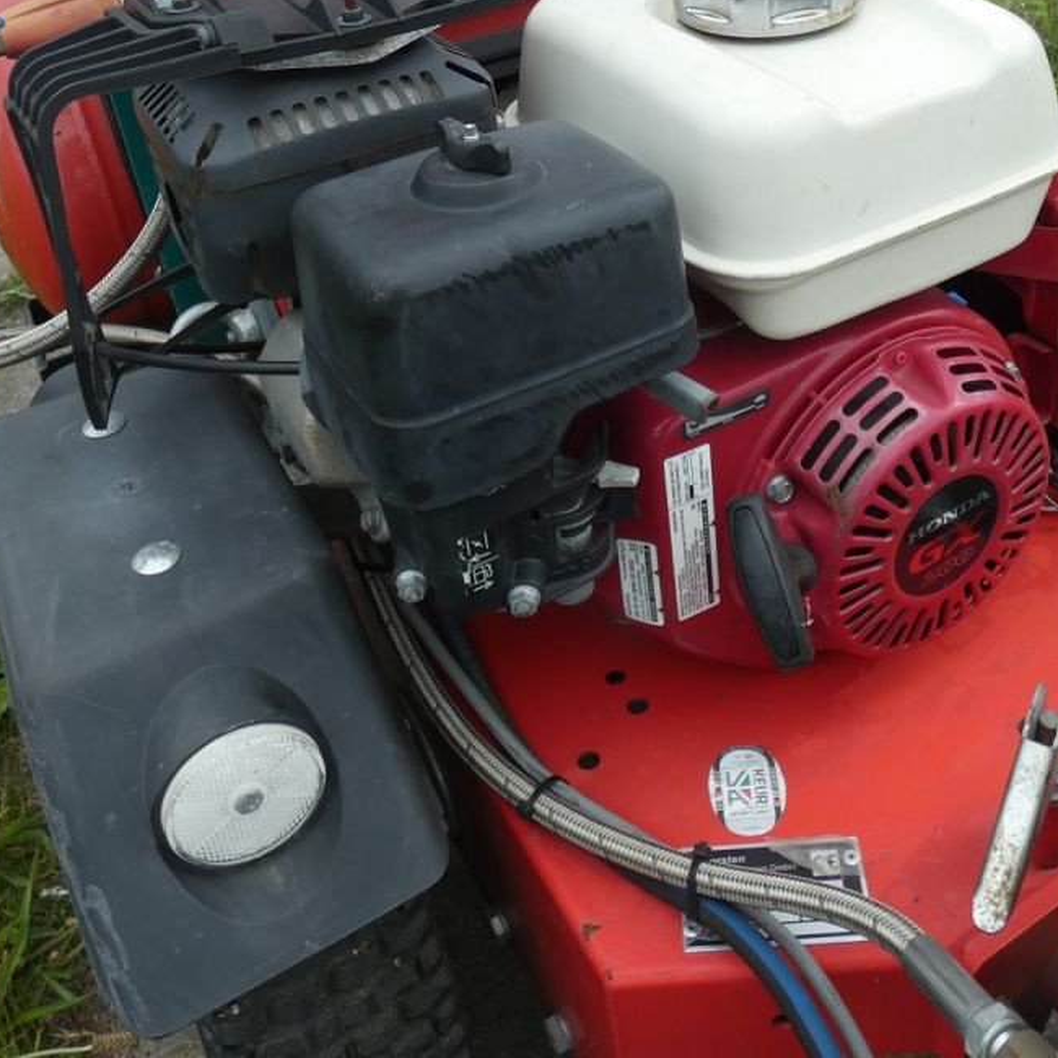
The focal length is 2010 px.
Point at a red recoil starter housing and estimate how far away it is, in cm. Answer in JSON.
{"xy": [832, 482], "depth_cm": 91.5}
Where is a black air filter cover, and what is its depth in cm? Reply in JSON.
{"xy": [484, 305], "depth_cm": 78.2}
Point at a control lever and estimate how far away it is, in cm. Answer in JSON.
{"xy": [1024, 809], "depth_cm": 88.2}
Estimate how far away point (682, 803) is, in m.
0.963
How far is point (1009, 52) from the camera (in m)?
0.921
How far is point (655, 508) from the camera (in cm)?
93.7
